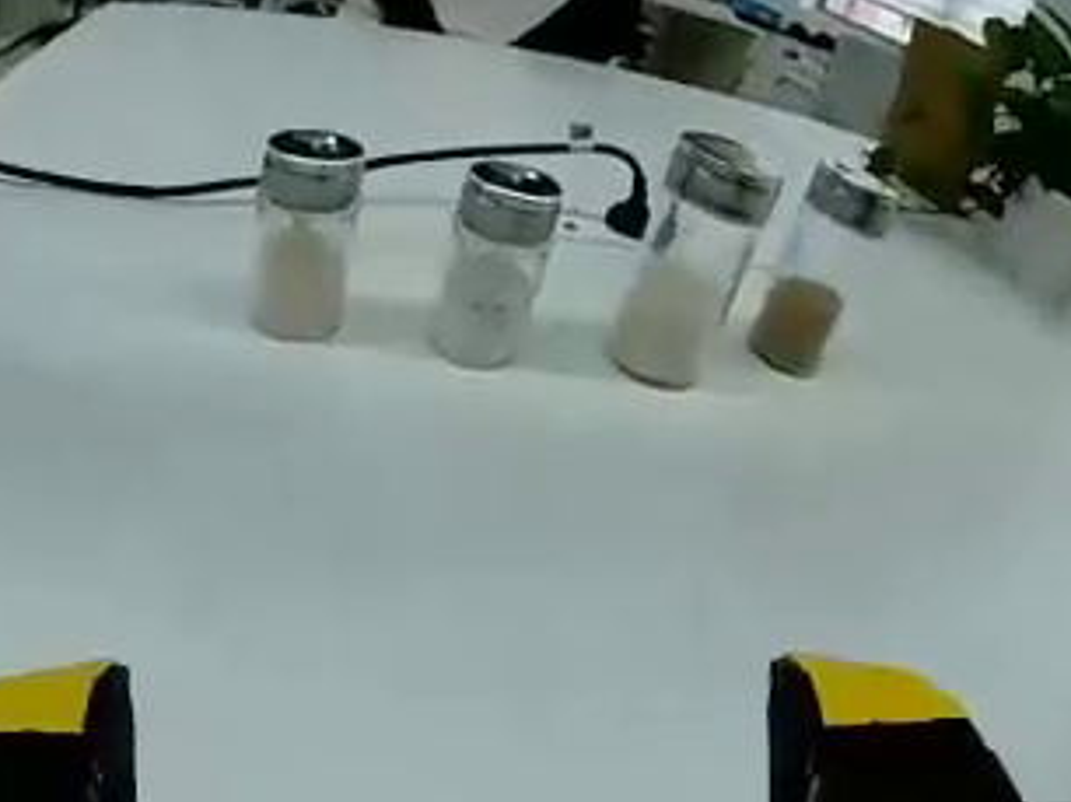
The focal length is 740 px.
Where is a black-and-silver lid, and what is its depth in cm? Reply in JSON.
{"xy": [313, 169], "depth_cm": 28.8}
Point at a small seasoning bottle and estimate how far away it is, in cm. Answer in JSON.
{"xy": [848, 211], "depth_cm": 35.3}
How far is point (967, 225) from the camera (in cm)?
86.5
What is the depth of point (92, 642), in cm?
19.1
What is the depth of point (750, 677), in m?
0.229
